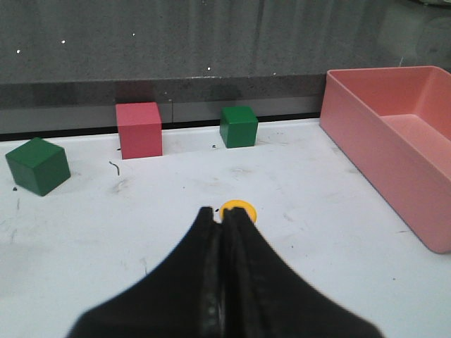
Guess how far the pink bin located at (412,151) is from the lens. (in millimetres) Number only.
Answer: 422
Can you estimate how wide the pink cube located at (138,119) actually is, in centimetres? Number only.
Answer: 5.7
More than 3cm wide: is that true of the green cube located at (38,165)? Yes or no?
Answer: Yes
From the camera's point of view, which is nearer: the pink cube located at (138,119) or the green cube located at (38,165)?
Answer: green cube
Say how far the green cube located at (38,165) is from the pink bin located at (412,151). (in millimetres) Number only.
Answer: 450
